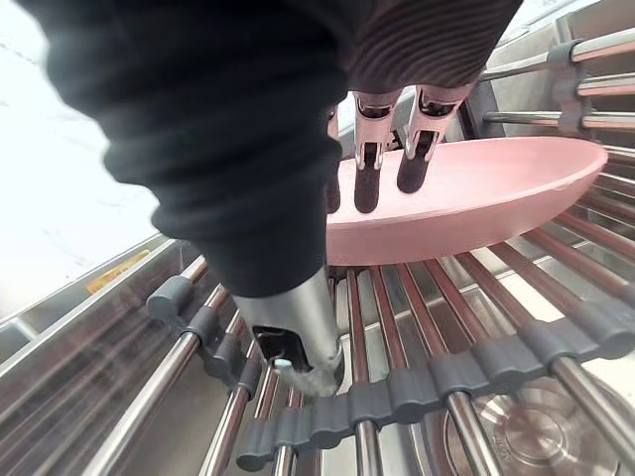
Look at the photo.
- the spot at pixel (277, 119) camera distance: 4.7cm
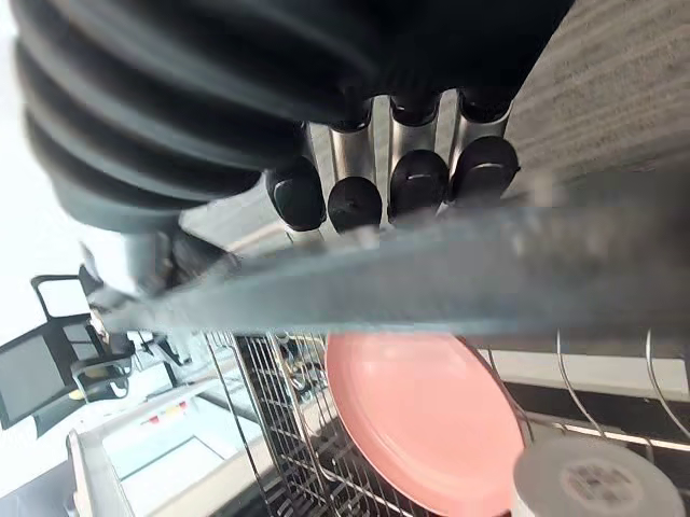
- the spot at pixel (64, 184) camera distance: 8.6cm
